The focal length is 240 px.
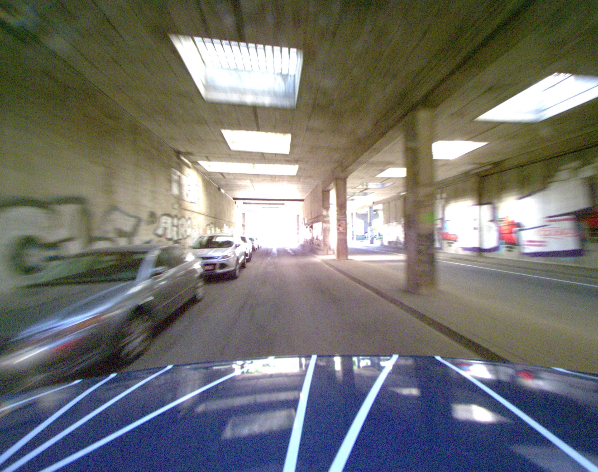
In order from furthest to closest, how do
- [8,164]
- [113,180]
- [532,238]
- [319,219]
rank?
1. [319,219]
2. [532,238]
3. [113,180]
4. [8,164]

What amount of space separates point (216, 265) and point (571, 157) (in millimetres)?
13831

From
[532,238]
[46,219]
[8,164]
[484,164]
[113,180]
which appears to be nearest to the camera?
[8,164]

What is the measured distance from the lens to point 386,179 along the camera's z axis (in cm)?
1444

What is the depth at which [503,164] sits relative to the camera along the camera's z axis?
1124 cm

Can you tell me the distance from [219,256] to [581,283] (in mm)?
11838

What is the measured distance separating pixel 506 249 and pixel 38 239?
16.5 m

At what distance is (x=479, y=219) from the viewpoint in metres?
12.8

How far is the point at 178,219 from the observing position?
10.5 metres

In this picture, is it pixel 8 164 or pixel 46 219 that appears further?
pixel 46 219

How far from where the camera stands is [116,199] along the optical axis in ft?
21.8

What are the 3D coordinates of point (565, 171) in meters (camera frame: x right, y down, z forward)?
(10.66, -2.57, 8.86)

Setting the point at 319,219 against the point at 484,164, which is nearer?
the point at 484,164

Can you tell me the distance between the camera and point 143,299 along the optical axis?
137 inches

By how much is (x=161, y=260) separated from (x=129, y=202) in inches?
149

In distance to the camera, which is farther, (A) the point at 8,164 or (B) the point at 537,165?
(B) the point at 537,165

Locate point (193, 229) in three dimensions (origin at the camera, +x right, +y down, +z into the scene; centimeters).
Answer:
(-523, -32, 1244)

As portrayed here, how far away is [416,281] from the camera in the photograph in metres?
5.09

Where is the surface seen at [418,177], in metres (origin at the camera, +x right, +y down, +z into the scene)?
(2.60, -1.27, 5.00)

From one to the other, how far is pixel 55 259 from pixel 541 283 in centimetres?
1268

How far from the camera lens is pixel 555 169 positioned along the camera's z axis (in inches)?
361

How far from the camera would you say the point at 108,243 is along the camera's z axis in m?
6.29

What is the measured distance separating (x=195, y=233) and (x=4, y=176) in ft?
29.0
